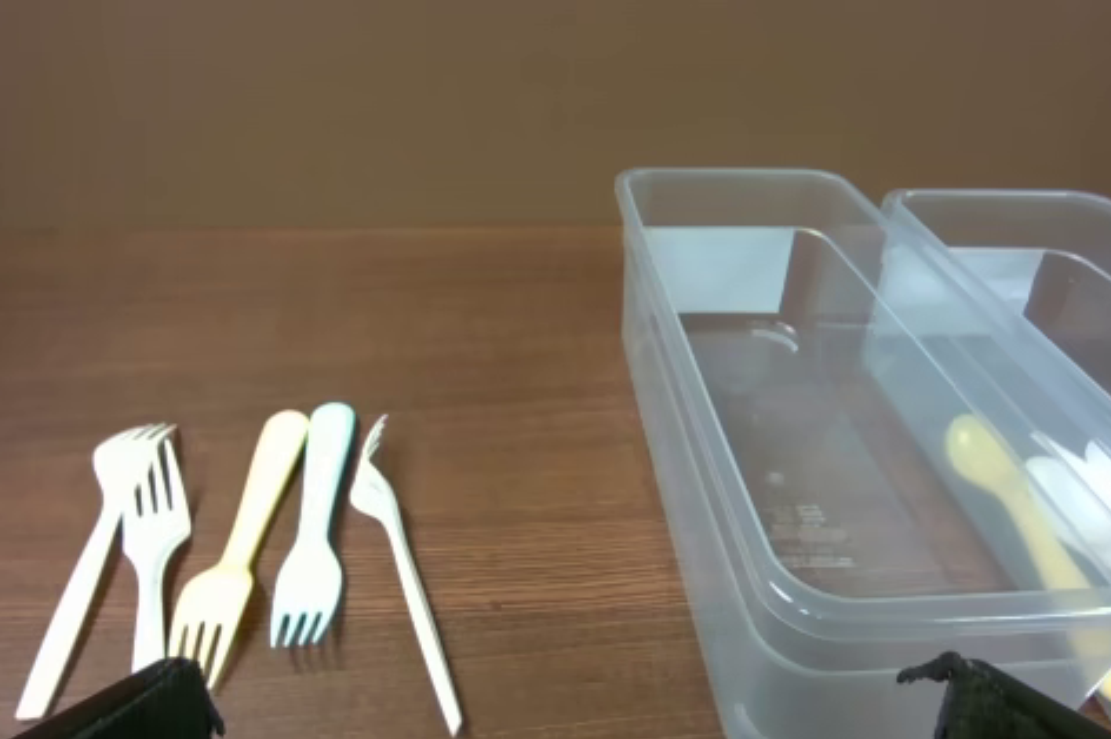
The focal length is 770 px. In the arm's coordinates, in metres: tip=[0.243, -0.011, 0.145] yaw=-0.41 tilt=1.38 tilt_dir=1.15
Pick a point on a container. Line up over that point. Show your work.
Container: at (850, 408)
Going straight down, the gripper lands: below the image
Error right in the image ≈ 0.155 m
Error up in the image ≈ 0.285 m
Image right, in the arm's axes = (cos(yaw), sin(yaw)) = (cos(-0.41), sin(-0.41)) = (0.917, -0.399)
Image up, in the arm's axes = (-sin(yaw), cos(yaw)) = (0.399, 0.917)
Move = error right * image right + error up * image up = 0.155 * (0.917, -0.399) + 0.285 * (0.399, 0.917) = (0.256, 0.199) m
New position = tip + move = (0.243, -0.011) + (0.256, 0.199) = (0.499, 0.188) m
Distance to move = sqrt(0.256^2 + 0.199^2) = 0.324 m
Lined up already (within 0.02 m)? 0.324 >= 0.02, so no
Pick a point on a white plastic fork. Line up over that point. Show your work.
White plastic fork: at (307, 589)
Going straight down, the gripper lands: below the image
Error right in the image ≈ -0.101 m
Error up in the image ≈ 0.144 m
Image right, in the arm's axes = (cos(yaw), sin(yaw)) = (cos(-0.41), sin(-0.41)) = (0.917, -0.399)
Image up, in the arm's axes = (-sin(yaw), cos(yaw)) = (0.399, 0.917)
Move = error right * image right + error up * image up = -0.101 * (0.917, -0.399) + 0.144 * (0.399, 0.917) = (-0.035, 0.172) m
New position = tip + move = (0.243, -0.011) + (-0.035, 0.172) = (0.208, 0.161) m
Distance to move = sqrt((-0.035)^2 + 0.172^2) = 0.176 m
Lined up already (within 0.02 m)? 0.176 >= 0.02, so no
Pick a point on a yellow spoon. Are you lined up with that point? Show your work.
Yellow spoon: at (982, 457)
Going straight down, the gripper lands: below the image
Error right in the image ≈ 0.180 m
Error up in the image ≈ 0.199 m
Image right, in the arm's axes = (cos(yaw), sin(yaw)) = (cos(-0.41), sin(-0.41)) = (0.917, -0.399)
Image up, in the arm's axes = (-sin(yaw), cos(yaw)) = (0.399, 0.917)
Move = error right * image right + error up * image up = 0.180 * (0.917, -0.399) + 0.199 * (0.399, 0.917) = (0.244, 0.111) m
New position = tip + move = (0.243, -0.011) + (0.244, 0.111) = (0.487, 0.100) m
Distance to move = sqrt(0.244^2 + 0.111^2) = 0.268 m
Lined up (within 0.02 m)? 0.268 >= 0.02, so no
